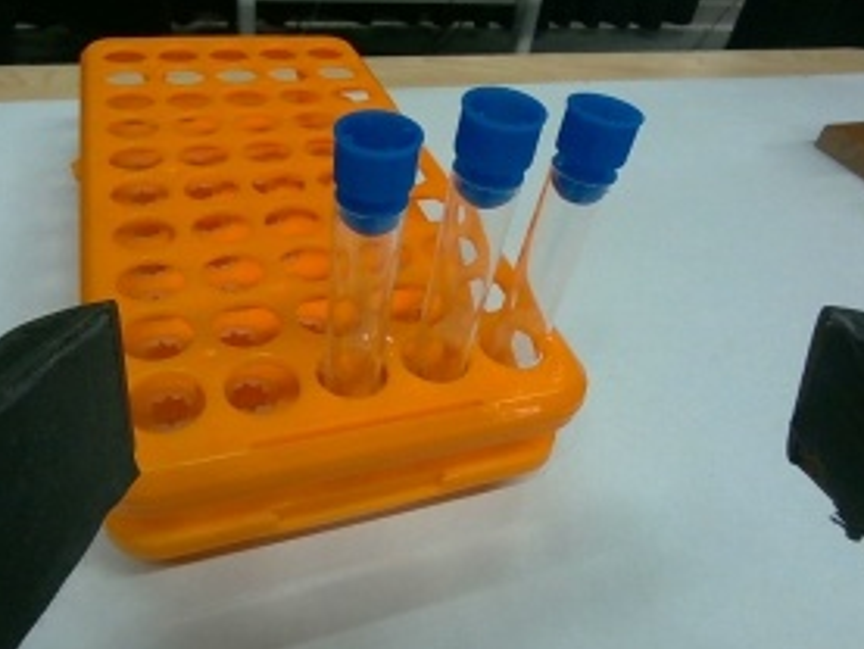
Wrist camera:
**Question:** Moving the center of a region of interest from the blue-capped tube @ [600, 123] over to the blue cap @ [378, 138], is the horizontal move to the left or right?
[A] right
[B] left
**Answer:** B

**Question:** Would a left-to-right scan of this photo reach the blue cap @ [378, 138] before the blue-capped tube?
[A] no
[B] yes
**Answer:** B

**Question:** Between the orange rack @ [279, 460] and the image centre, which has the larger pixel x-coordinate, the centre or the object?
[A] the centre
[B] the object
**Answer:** A

